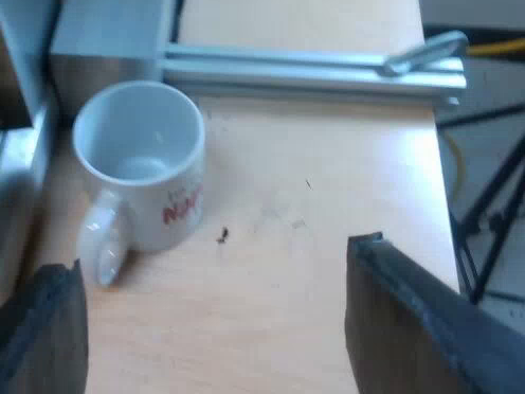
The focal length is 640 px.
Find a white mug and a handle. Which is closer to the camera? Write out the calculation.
White mug: pixel (140, 129), depth ~ 44.4 cm
Handle: pixel (105, 230), depth ~ 37.7 cm
Comparison: 37.7 < 44.4
Answer: handle
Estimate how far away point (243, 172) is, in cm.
49.2
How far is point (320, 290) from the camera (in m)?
0.439
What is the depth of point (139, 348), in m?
0.416
